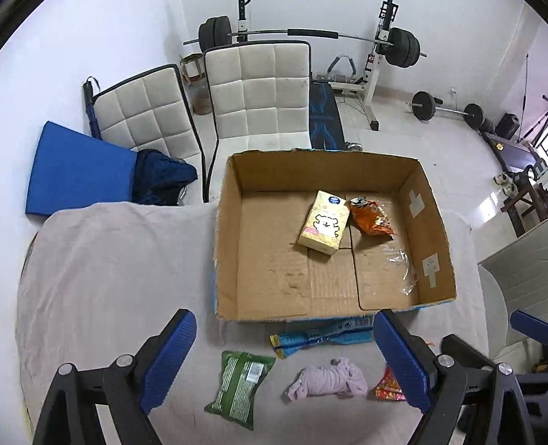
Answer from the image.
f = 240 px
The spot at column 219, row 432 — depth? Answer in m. About 0.250 m
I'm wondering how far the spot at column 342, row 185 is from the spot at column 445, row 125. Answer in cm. About 214.7 cm
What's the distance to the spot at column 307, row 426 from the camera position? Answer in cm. About 25.5 cm
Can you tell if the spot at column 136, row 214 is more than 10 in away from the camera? Yes
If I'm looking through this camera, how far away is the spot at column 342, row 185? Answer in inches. About 16.8 in
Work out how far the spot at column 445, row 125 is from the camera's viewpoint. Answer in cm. About 170.2 cm
